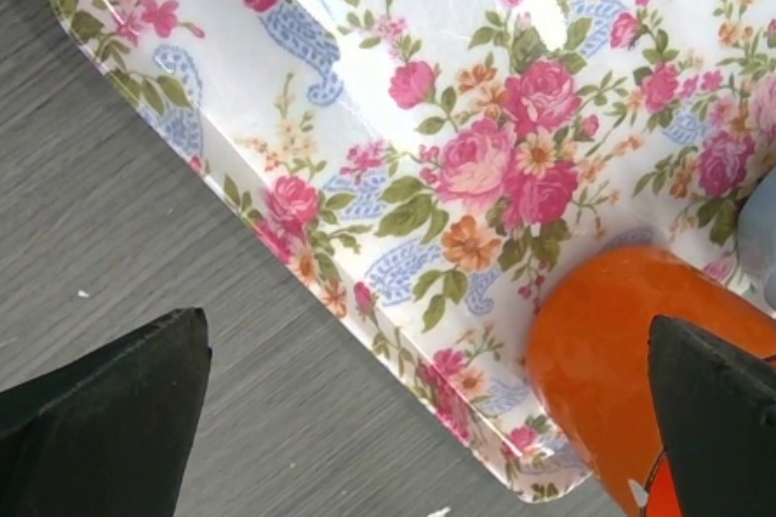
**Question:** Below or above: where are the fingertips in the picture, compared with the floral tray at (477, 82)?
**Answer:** The fingertips appear below the floral tray at (477, 82) in the picture.

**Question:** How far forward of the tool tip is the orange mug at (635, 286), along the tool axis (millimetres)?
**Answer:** It's 78 millimetres.

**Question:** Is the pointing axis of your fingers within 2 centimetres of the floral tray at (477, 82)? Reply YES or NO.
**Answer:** NO

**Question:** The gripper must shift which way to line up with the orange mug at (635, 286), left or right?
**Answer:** For the orange mug at (635, 286), it's right.

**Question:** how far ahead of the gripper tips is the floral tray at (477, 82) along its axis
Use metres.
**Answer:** About 0.111 metres along the axis.

